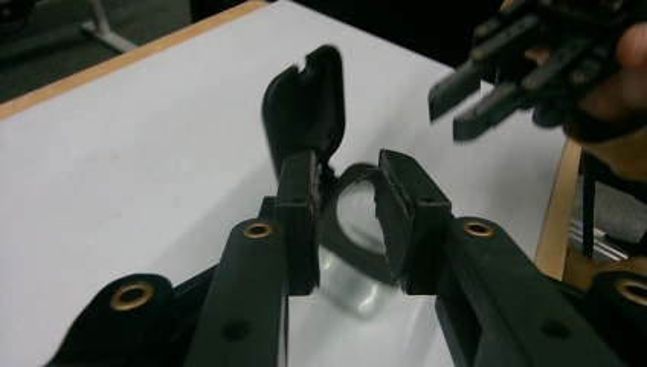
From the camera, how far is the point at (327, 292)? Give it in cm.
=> Approx. 26.0 cm.
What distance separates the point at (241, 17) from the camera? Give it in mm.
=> Approx. 530 mm.
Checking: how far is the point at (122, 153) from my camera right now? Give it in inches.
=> Approx. 12.6 in.
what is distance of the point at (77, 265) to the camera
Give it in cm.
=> Approx. 24.6 cm.
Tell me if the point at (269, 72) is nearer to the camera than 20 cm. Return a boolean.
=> False
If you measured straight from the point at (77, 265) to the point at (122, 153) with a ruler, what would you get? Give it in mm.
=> Approx. 117 mm.
